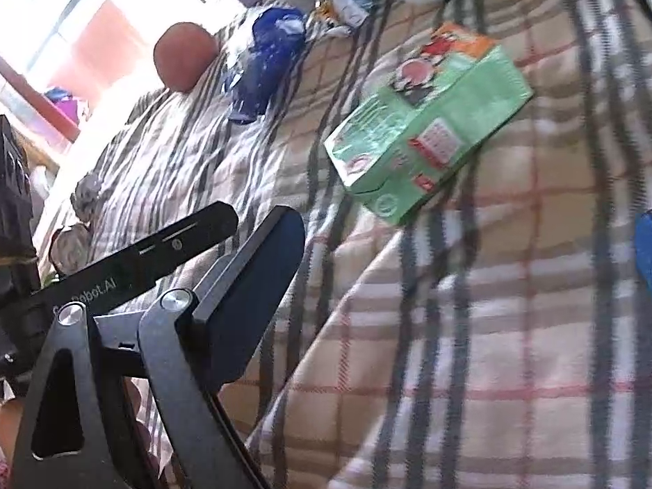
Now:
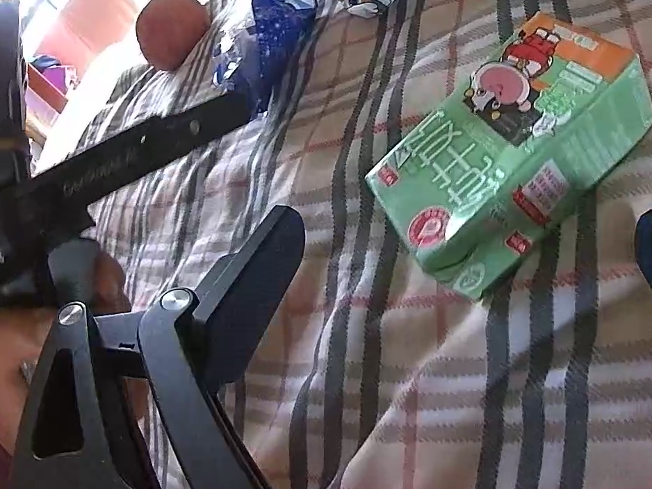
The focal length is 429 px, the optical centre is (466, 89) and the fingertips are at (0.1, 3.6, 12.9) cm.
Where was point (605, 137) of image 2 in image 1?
[485, 105]
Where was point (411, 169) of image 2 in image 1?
[353, 133]
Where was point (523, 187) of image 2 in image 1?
[419, 137]
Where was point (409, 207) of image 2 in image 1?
[347, 156]
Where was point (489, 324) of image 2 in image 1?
[403, 242]
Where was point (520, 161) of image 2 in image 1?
[414, 117]
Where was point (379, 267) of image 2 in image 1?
[337, 215]
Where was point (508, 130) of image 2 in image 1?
[413, 101]
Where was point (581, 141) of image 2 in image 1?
[463, 106]
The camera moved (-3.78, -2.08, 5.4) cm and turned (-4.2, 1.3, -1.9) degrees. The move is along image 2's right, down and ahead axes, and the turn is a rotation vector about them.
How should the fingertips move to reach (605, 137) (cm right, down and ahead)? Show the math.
Match in image 1: (485, 105)
Lens distortion: small
With the camera's turn undone = (485, 105) rotated by (4.2, -1.3, 1.9) degrees = (475, 74)
Parallax in x = 475 − 605 = -130 px
Pixels from centre = 475 − 466 = 9 px
Depth = (focal length × move right − pixels from centre × move ahead) ÷ parallax = (429 × (-3.78) − 9 × 5.4) ÷ (-130) = (-1621.62 − 48.6) ÷ (-130) = -1670.22 ÷ (-130) = 12.8 cm
Right of the camera ≈ 4.3 cm
Down from the camera ≈ 1.5 cm
From the fingertips = (right, down, depth) − fingertips = (4.3, 1.5, 12.8) − (0.1, 3.6, 12.9) = (4.2, -2.1, -0.1) cm
Between the fingers? no
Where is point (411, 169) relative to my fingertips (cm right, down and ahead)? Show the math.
Match in image 1: (353, 133)
Lens distortion: small
With the camera's turn undone = (353, 133) rotated by (4.2, -1.3, 1.9) degrees = (342, 98)
Parallax in y = 98 − 169 = -71 px
Pixels from centre = 98 − 89 = 9 px
Depth = (focal length × move down − pixels from centre × move ahead) ÷ parallax = (429 × (-2.08) − 9 × 5.4) ÷ (-71) = (-892.32 − 48.6) ÷ (-71) = -940.92 ÷ (-71) = 13.3 cm
Right of the camera = (x − centre x) × depth ÷ focal length = (411 − 466) × 13.3 ÷ 429 = -1.7 cm
Down from the camera = (y − centre y) × depth ÷ focal length = (169 − 89) × 13.3 ÷ 429 = 2.5 cm
From the fingertips = (right, down, depth) − fingertips = (-1.7, 2.5, 13.3) − (0.1, 3.6, 12.9) = (-1.8, -1.1, 0.4) cm
Between the fingers? maybe
